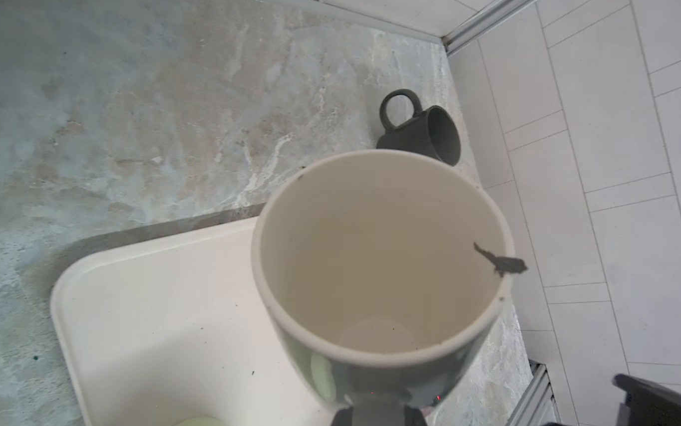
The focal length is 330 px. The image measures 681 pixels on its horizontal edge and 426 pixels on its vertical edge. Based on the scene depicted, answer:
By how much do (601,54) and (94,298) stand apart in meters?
0.791

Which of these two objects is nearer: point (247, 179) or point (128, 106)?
point (128, 106)

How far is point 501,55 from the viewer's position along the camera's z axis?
2.267 feet

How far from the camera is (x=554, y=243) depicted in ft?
2.215

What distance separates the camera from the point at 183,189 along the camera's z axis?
0.329 metres

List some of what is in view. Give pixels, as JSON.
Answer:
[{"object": "mug", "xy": [379, 278]}]

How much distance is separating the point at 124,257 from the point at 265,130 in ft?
0.611

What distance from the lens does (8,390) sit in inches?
9.27

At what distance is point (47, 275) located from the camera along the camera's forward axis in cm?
26.1

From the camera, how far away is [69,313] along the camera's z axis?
0.259 meters

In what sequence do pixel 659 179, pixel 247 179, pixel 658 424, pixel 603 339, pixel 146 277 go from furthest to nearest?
pixel 603 339, pixel 659 179, pixel 247 179, pixel 146 277, pixel 658 424

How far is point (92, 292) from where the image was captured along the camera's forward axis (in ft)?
0.884

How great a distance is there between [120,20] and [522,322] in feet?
2.845

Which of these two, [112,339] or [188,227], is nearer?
[112,339]

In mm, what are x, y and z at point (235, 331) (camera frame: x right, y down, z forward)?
(-98, 106, 325)

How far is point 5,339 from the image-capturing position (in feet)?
0.789

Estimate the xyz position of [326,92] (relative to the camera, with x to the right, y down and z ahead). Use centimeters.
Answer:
(-1.7, -15.2, 46.8)

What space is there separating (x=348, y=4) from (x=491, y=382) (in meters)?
0.662
